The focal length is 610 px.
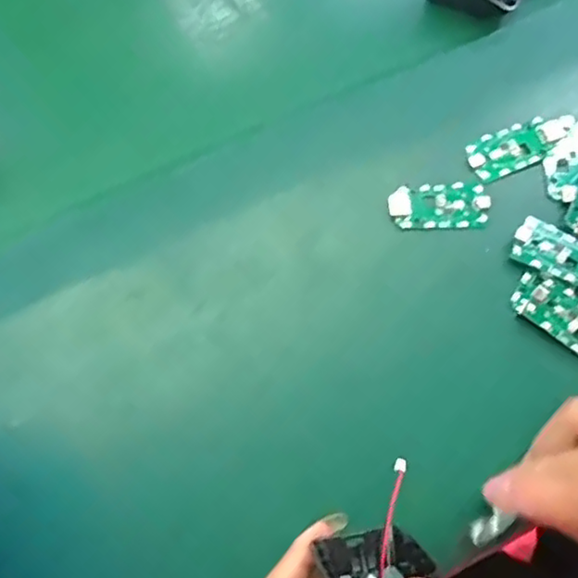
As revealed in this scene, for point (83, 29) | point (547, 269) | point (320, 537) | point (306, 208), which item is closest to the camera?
point (320, 537)

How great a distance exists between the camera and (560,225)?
391 mm

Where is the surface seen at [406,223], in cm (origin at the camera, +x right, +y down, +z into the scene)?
(7.6, -4.3, 39.6)

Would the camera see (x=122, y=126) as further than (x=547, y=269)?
Yes

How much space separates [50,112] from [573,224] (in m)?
0.557

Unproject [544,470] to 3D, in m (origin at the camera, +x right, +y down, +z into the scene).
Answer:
(0.125, 0.088, 0.297)

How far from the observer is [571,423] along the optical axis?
1.010ft

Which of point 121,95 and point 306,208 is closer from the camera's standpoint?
point 306,208

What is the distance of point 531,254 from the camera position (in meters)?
0.384

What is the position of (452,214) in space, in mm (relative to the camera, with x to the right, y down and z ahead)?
(107, -49, 399)

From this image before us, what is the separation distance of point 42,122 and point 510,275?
0.541 m

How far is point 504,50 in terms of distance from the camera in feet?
1.462

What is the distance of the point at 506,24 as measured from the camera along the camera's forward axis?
17.73 inches

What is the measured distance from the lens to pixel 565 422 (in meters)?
0.310

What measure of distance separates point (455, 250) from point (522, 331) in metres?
0.067

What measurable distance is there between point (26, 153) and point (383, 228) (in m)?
0.468

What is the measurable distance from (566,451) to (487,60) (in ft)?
0.965

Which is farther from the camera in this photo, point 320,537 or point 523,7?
point 523,7

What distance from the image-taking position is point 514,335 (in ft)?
1.280

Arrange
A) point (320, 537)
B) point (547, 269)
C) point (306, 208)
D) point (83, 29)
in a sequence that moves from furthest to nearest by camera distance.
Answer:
point (83, 29)
point (306, 208)
point (547, 269)
point (320, 537)

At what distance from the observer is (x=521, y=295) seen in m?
0.378

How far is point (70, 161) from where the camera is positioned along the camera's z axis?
70.1cm

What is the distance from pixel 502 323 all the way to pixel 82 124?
52.3cm
